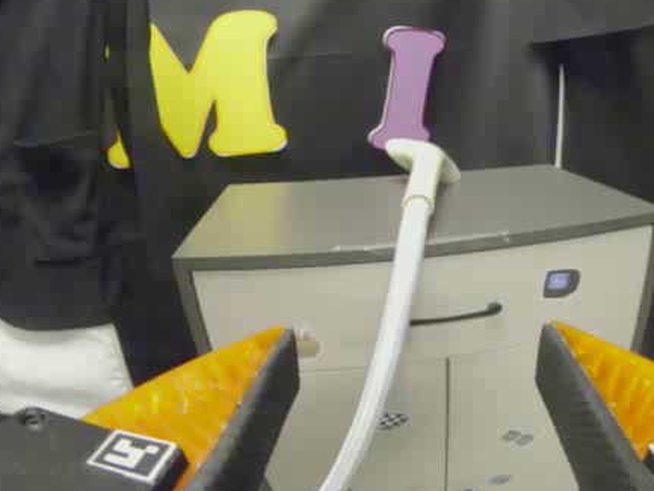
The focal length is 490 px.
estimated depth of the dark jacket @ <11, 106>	434 mm
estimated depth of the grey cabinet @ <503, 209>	525 mm
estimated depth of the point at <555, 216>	476 mm
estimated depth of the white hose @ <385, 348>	407 mm
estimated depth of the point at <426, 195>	474 mm
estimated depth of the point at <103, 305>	507 mm
